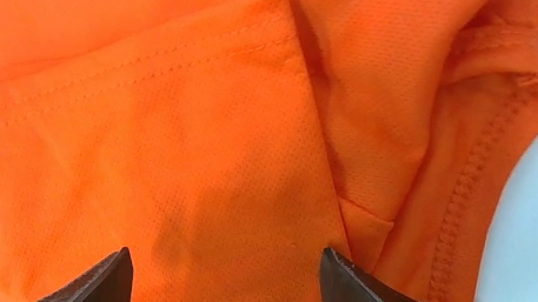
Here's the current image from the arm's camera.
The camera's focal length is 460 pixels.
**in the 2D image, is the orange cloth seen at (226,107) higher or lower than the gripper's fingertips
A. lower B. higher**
B.

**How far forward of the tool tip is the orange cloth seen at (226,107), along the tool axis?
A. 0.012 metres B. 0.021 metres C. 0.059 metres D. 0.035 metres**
D.

